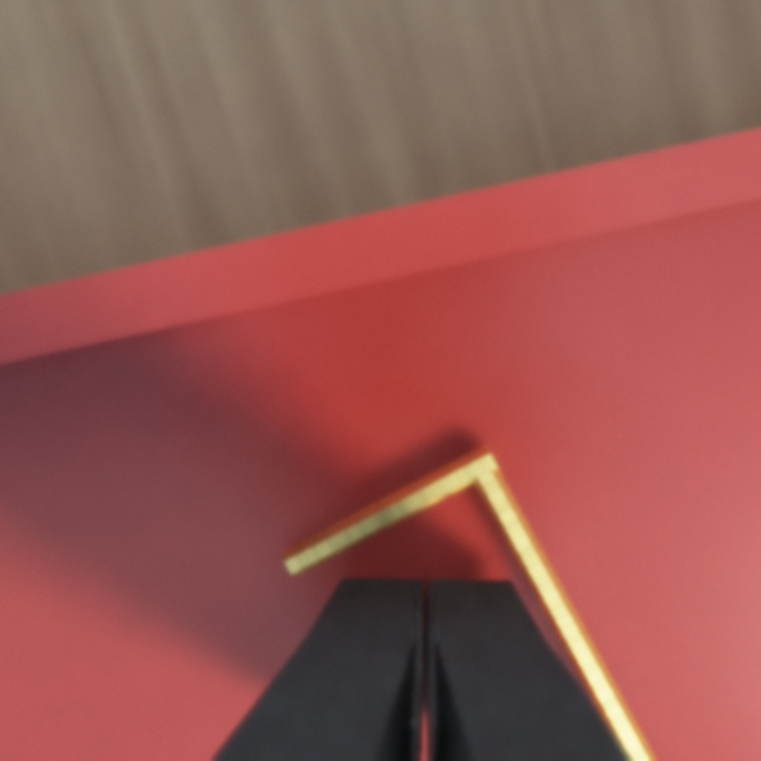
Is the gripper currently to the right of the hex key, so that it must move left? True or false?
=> false
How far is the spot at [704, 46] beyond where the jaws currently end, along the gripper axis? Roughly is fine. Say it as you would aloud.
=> six millimetres
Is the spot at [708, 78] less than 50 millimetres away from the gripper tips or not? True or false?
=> false
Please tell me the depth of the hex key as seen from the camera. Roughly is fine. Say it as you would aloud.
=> ninety-three millimetres
